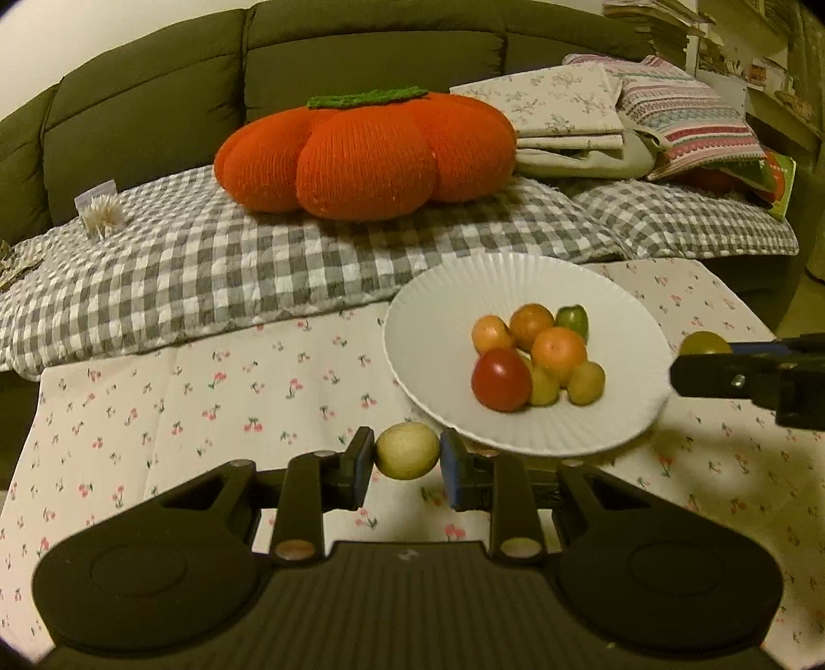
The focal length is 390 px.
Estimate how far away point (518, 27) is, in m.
0.66
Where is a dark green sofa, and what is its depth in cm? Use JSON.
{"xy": [155, 93], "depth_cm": 57.0}
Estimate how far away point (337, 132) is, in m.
0.31
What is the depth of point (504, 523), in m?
0.07
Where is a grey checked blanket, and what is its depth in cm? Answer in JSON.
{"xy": [217, 268], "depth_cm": 32.6}
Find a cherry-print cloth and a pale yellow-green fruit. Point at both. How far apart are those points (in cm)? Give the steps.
Cherry-print cloth: pixel (207, 402), depth ≈ 27.1 cm
Pale yellow-green fruit: pixel (408, 451), depth ≈ 13.9 cm
Difference in the image plane ≈ 15.8 cm
Depth difference = 27.1 - 13.9 = 13.2 cm
Straight-line distance = √(difference in the image plane² + depth difference²) = √(15.8² + 13.2²) = 20.6 cm
